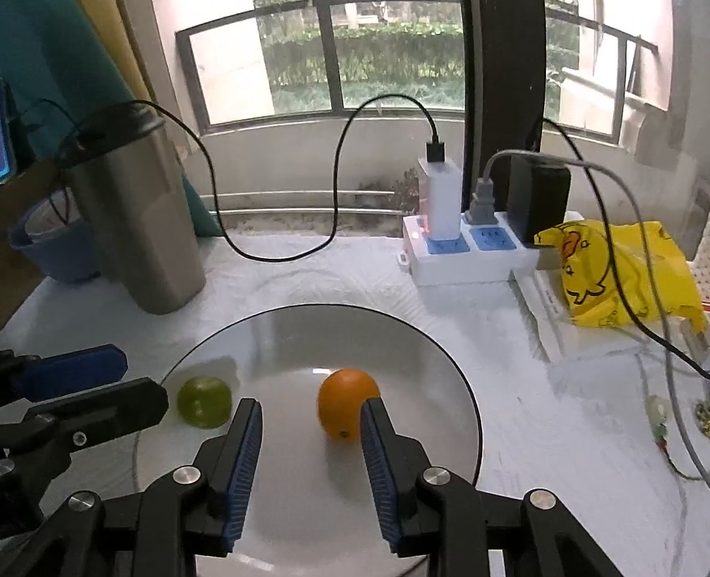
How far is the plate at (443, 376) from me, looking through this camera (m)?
0.185 metres
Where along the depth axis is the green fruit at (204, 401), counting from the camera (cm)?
17.5 centimetres
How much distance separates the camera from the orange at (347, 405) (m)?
0.165 metres
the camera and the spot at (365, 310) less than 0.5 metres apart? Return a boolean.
true
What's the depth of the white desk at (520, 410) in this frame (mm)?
190 millimetres
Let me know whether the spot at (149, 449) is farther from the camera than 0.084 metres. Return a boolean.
true
